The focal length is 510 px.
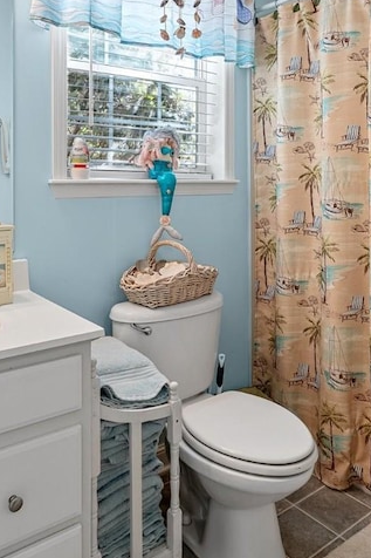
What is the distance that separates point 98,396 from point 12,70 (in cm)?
100

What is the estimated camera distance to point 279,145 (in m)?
2.05

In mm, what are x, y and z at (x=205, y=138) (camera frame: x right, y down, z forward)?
(88, -623, 2166)

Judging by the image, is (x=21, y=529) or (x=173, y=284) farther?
(x=173, y=284)

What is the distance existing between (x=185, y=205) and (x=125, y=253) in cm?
33

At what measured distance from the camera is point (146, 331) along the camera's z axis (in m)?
1.78

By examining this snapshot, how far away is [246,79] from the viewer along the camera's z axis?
2.13 metres

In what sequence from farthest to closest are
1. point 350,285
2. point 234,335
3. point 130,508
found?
1. point 234,335
2. point 350,285
3. point 130,508

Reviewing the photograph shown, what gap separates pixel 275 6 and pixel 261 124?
509 millimetres

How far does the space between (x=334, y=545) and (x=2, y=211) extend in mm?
1505

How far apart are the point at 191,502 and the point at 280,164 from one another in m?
1.27

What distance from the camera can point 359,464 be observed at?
211 cm

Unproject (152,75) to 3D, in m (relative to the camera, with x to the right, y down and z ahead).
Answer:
(-0.13, -0.82, 1.92)

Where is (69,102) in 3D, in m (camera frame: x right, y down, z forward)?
(-0.41, -0.63, 1.72)

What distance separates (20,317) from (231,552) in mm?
961

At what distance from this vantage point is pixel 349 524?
6.38ft

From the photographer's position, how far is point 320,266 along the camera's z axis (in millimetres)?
2056

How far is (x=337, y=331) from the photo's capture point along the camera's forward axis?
1.99 m

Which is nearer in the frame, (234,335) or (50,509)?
(50,509)

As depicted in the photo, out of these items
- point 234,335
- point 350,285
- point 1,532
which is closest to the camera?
point 1,532

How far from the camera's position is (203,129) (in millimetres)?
2139

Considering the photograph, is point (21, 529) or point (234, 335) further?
point (234, 335)

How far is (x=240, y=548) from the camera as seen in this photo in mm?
1702
